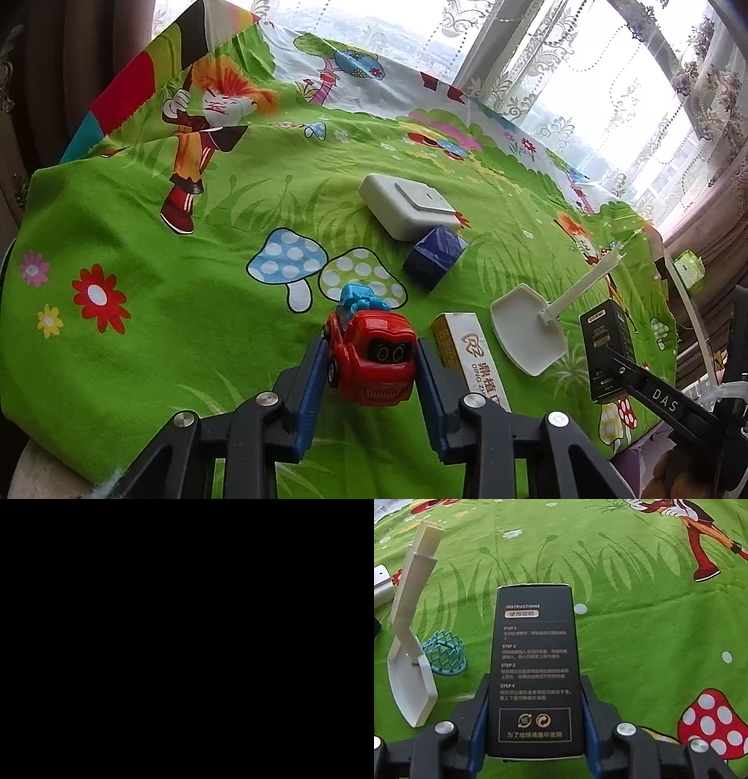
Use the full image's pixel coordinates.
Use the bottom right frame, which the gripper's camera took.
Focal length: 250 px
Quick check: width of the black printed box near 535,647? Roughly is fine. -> About 37 mm.
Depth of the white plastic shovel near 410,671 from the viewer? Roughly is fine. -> About 150 mm.
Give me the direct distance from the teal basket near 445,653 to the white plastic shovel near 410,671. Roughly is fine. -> About 28 mm.
